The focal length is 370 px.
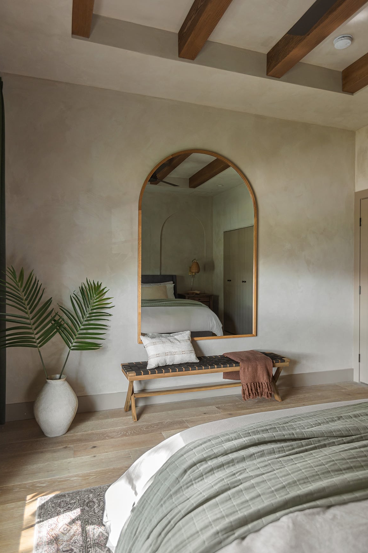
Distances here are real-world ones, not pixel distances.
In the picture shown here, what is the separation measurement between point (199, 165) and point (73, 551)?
9.88 ft

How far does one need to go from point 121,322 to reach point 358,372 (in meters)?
2.69

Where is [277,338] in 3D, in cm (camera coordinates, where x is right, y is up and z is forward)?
(96, -64, 386)

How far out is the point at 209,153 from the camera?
3550mm

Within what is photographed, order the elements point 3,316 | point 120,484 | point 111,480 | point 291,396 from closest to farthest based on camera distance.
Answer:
point 120,484 < point 111,480 < point 3,316 < point 291,396

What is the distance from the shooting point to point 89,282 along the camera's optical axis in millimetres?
3181

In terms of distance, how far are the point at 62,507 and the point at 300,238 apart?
10.4 ft

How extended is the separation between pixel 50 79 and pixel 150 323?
2.19 meters

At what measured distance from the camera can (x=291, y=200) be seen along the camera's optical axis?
12.8 ft

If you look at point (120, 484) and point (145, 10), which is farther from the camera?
point (145, 10)

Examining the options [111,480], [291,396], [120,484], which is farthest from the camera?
[291,396]

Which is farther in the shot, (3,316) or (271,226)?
(271,226)

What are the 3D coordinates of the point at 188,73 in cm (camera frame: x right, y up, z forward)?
(3, 158, 293)

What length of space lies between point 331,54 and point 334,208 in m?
1.59

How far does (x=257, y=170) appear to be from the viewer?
3.76m

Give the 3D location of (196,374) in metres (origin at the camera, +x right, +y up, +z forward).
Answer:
(0.11, -0.81, 3.12)

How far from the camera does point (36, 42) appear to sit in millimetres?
2551

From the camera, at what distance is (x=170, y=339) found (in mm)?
3303

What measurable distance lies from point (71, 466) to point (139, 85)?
2.90 m

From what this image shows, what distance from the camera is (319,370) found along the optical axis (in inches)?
160

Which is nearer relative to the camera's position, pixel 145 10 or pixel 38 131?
pixel 145 10

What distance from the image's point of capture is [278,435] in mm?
1394

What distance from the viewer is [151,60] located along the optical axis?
2.73m
